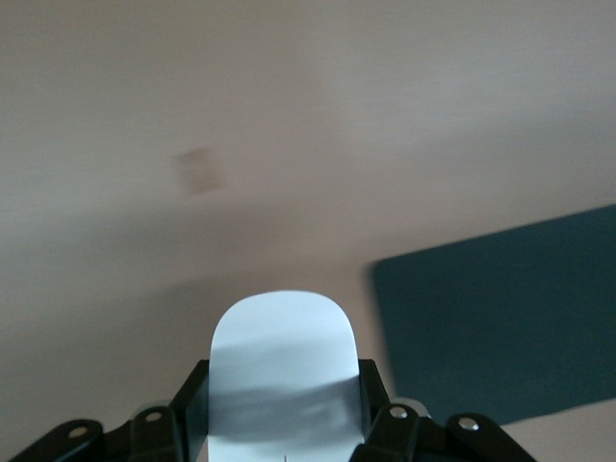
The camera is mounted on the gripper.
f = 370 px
### Quick sanity check: the spot at x=435, y=119 more than 63 cm out from the camera? Reply YES or NO.
NO

### Quick sanity check: the spot at x=496, y=182 more than 10 cm out from the camera? Reply YES or NO.
YES

### Quick sanity check: the spot at x=87, y=269 more than 20 cm out from the camera? Reply YES or NO.
YES

### Quick sanity check: the spot at x=278, y=59 more than 40 cm out from the camera? Reply YES or NO.
NO

### Quick sanity check: the spot at x=144, y=307 more than 60 cm out from the camera? Reply YES or NO.
NO

### Quick sanity check: the spot at x=562, y=192 more than 10 cm out from the camera? Reply YES or NO.
YES

### How far away does the spot at x=500, y=375 sit from the point where this was shot in cm?
29.4 cm

